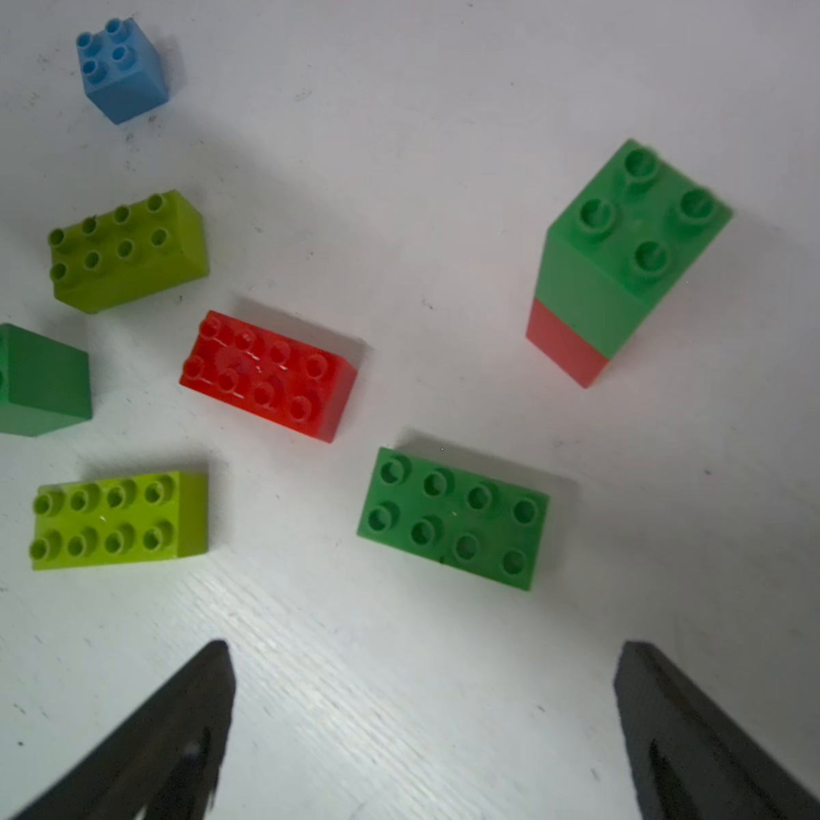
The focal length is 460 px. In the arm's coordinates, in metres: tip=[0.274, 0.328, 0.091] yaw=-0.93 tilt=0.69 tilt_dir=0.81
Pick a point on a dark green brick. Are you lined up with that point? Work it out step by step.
Dark green brick: pixel (463, 519)
Spot straight below the gripper: (453, 598)
Error right in the image ≈ 0.005 m
Error up in the image ≈ 0.028 m
Image right, in the arm's axes = (cos(yaw), sin(yaw)) = (cos(-0.93), sin(-0.93)) = (0.598, -0.802)
Image up, in the arm's axes = (-sin(yaw), cos(yaw)) = (0.802, 0.598)
Move = error right · image right + error up · image up = 0.005 · (0.598, -0.802) + 0.028 · (0.802, 0.598) = (0.025, 0.013) m
New position = tip + move = (0.274, 0.328) + (0.025, 0.013) = (0.299, 0.341) m
Distance to move = √(0.025² + 0.013²) = 0.028 m
Lined up (within 0.02 m)? 0.028 ≥ 0.02, so no
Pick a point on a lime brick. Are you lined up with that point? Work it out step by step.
Lime brick: pixel (130, 251)
Spot straight below the gripper: (453, 598)
Error right in the image ≈ -0.140 m
Error up in the image ≈ 0.134 m
Image right, in the arm's axes = (cos(yaw), sin(yaw)) = (cos(-0.93), sin(-0.93)) = (0.598, -0.802)
Image up, in the arm's axes = (-sin(yaw), cos(yaw)) = (0.802, 0.598)
Move = error right · image right + error up · image up = -0.140 · (0.598, -0.802) + 0.134 · (0.802, 0.598) = (0.024, 0.192) m
New position = tip + move = (0.274, 0.328) + (0.024, 0.192) = (0.298, 0.520) m
Distance to move = √(0.024² + 0.192²) = 0.193 m
Lined up (within 0.02 m)? 0.193 ≥ 0.02, so no
